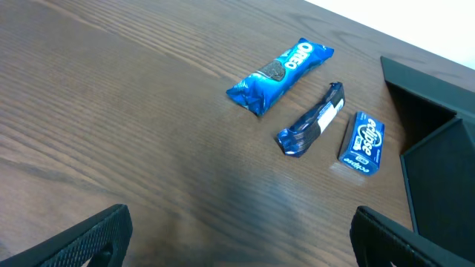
Relative to the gripper, how far over to the left or right is the blue Eclipse gum box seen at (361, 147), in centimeters? Return JSON. Use signs: + is right.
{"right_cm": 13.7}
if the hand moves 40 centimeters straight ahead, does it still fall short of the blue Oreo packet seen at (260, 90)
Return JSON.
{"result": false}
Right or left: which way to slide the gripper toward the blue Oreo packet seen at (260, 90)? Return JSON.
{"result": "right"}
How much farther forward along the tool axis is the blue Eclipse gum box than the fingertips, in centimeters? Return JSON.
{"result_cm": 16.3}
